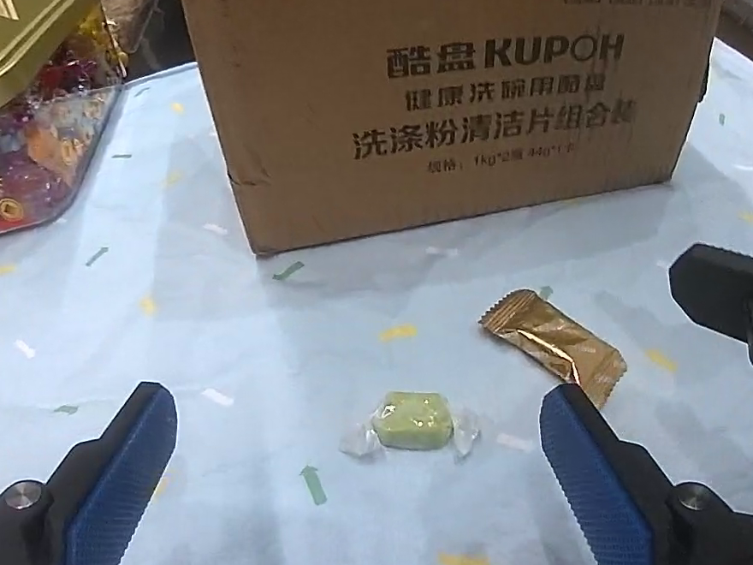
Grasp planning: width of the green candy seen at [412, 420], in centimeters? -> 2.8 centimeters
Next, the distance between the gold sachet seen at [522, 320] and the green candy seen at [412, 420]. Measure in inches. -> 2.4 inches
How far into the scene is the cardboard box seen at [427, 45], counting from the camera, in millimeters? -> 182 millimeters
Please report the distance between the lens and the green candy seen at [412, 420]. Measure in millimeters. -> 173 millimeters
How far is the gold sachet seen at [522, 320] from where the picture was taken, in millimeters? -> 199 millimeters
